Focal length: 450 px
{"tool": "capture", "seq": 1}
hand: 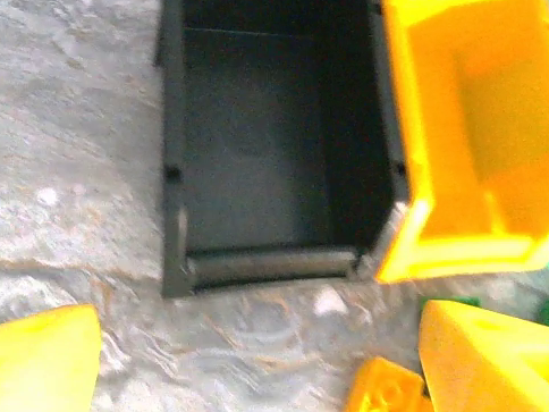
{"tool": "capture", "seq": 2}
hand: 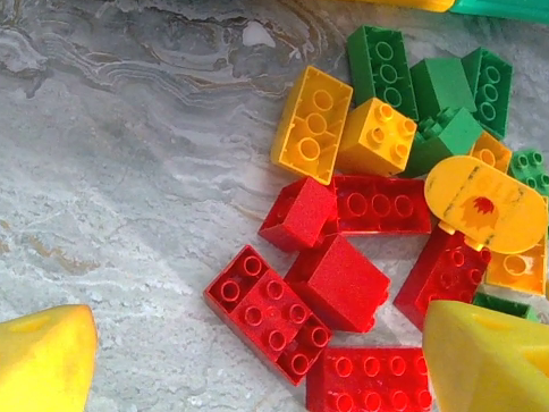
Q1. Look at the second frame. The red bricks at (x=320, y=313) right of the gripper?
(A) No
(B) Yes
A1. B

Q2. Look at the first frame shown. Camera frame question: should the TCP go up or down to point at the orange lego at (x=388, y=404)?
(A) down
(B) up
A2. A

